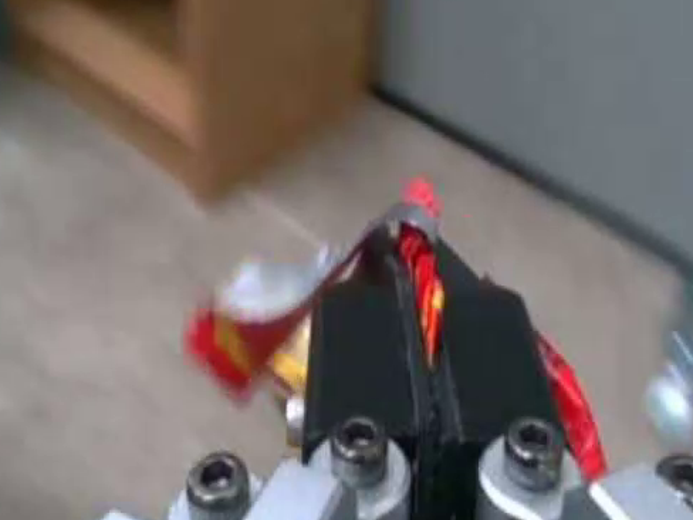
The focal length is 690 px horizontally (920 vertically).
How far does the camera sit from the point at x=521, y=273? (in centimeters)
78.1cm
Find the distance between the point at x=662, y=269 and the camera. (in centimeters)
79.9cm
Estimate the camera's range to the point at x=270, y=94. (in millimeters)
827mm
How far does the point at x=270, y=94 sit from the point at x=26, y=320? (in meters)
0.332m
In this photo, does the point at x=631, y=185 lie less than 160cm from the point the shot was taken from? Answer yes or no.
yes
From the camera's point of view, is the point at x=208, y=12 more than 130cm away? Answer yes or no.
no
